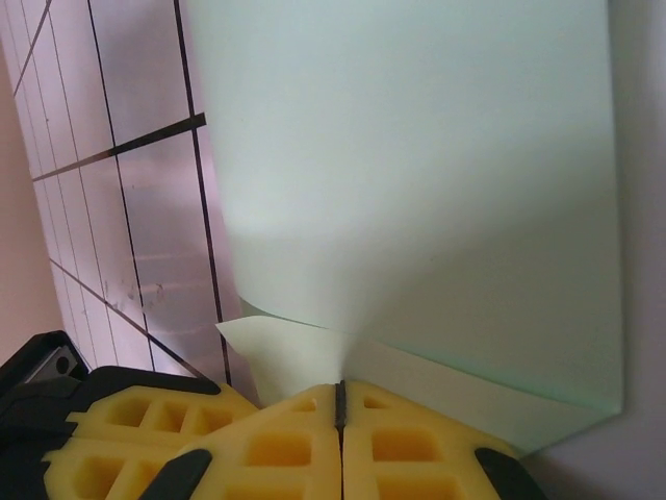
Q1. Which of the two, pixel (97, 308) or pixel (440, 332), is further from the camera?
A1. Pixel (97, 308).

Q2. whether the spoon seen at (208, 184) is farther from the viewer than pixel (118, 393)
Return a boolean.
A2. I can't see the spoon here.

